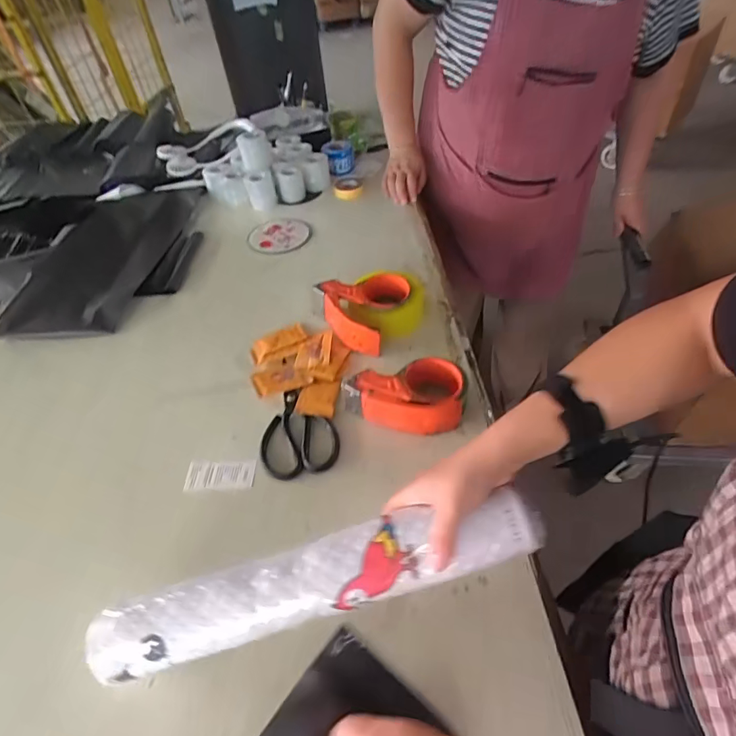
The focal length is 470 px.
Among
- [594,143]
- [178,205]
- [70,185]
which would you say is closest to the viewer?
[594,143]

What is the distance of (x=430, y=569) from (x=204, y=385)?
0.473 m

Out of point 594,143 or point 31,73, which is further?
point 31,73

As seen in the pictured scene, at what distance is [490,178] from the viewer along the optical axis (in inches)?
38.68

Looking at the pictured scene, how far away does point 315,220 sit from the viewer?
1039 mm

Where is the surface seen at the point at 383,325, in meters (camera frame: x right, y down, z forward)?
(0.024, -0.066, 0.727)

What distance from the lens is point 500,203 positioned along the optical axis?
41.31 inches

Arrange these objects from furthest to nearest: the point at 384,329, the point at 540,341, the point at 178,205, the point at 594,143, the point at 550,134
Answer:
1. the point at 540,341
2. the point at 178,205
3. the point at 594,143
4. the point at 550,134
5. the point at 384,329

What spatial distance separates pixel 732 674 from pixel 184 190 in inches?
50.85

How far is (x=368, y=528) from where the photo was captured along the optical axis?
42.6 cm

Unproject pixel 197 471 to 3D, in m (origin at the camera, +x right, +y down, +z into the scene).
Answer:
(-0.221, 0.134, 0.607)

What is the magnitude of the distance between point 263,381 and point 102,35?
222.3 centimetres

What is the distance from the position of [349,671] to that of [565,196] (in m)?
1.039

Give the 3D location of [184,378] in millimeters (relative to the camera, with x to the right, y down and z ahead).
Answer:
(-292, 17, 741)

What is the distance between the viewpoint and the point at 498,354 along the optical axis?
1.649 meters

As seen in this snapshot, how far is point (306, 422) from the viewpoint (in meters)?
0.648

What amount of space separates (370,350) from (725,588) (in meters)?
0.530

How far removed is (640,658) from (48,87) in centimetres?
224.7

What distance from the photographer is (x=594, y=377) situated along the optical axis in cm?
41.0

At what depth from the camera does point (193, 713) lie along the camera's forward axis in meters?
0.431

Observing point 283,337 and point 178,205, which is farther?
point 178,205

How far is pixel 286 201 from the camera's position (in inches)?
44.07

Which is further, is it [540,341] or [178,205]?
[540,341]
